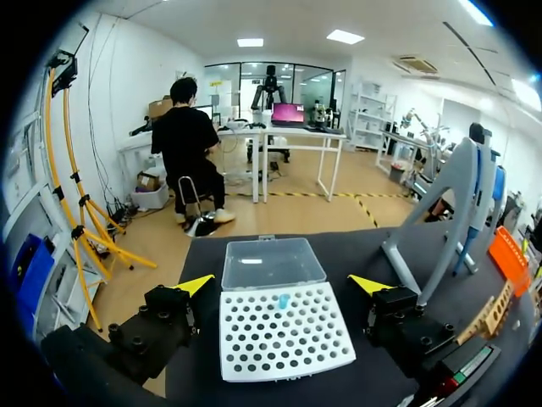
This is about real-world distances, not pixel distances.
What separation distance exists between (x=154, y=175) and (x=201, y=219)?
725mm

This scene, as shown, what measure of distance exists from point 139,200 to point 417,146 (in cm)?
418.1

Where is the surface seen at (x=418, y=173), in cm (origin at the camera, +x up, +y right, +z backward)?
(63.9, 227.8, -225.8)

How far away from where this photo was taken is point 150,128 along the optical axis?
1342 mm

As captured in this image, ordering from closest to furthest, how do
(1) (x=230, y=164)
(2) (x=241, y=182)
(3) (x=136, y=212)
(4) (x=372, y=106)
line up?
(3) (x=136, y=212) → (2) (x=241, y=182) → (1) (x=230, y=164) → (4) (x=372, y=106)

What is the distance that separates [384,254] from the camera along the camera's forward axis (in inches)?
12.76

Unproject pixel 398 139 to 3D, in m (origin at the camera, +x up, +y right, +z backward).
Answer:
(1.214, 1.976, -2.348)

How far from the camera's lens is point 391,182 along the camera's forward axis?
2.577 meters

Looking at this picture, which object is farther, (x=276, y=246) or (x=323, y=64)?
(x=323, y=64)

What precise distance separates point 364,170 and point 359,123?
5.626 ft

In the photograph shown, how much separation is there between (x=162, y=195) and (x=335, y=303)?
1.951 metres

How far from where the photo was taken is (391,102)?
3.459m

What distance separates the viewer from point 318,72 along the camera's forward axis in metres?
4.199

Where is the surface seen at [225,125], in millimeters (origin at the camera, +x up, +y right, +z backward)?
(784, -492, -1449)

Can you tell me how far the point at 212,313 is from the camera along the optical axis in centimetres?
21.8

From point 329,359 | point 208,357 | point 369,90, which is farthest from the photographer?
point 369,90

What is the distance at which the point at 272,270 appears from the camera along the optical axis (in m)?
0.273

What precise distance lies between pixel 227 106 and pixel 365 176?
4310 millimetres

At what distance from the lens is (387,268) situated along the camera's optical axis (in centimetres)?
29.5

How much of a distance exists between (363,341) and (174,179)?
126.9cm

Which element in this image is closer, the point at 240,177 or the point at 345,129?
the point at 240,177

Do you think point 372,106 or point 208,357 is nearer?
point 208,357

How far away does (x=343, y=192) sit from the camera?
7.037 feet
